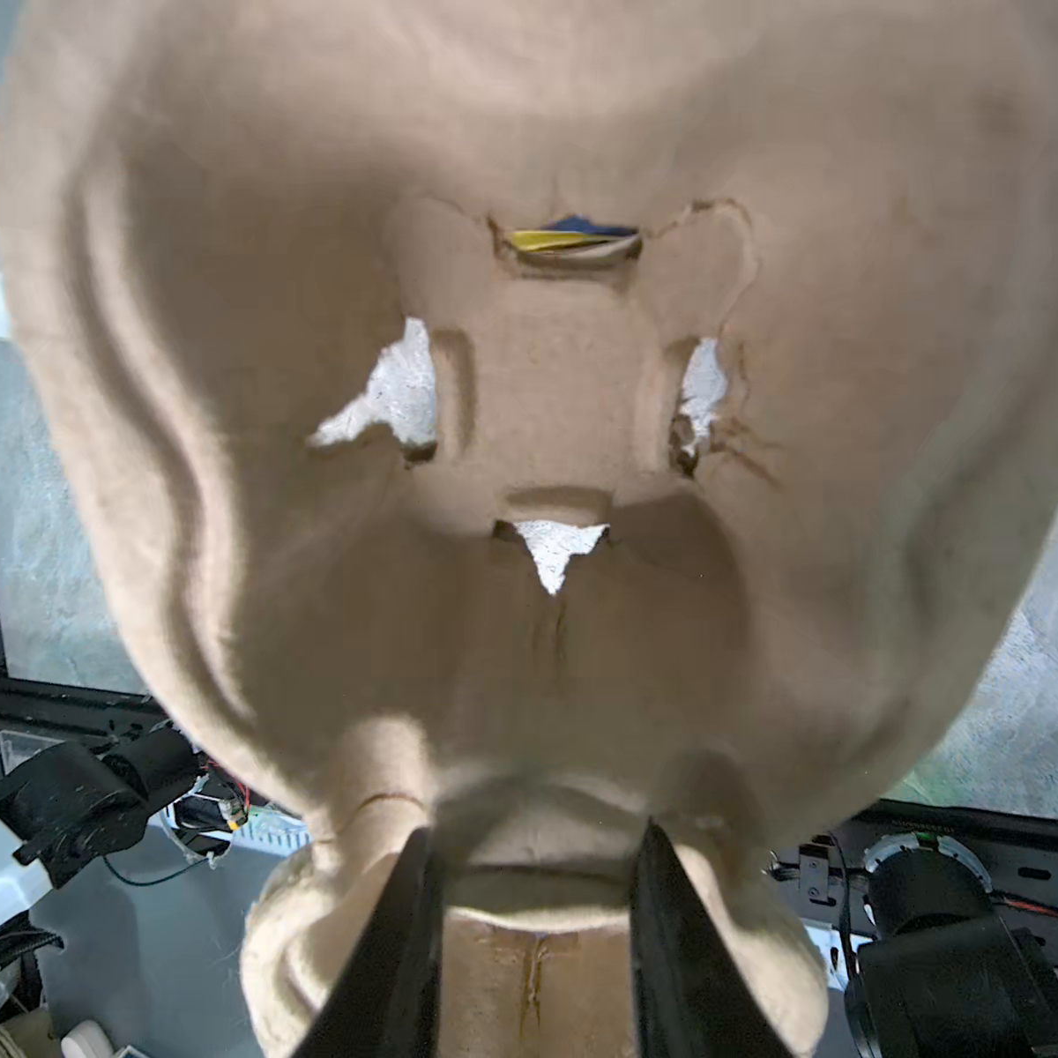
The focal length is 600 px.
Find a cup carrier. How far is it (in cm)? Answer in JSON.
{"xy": [215, 367], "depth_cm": 6.3}
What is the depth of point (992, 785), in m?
0.353
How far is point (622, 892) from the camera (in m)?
0.086
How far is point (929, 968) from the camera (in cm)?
26.3
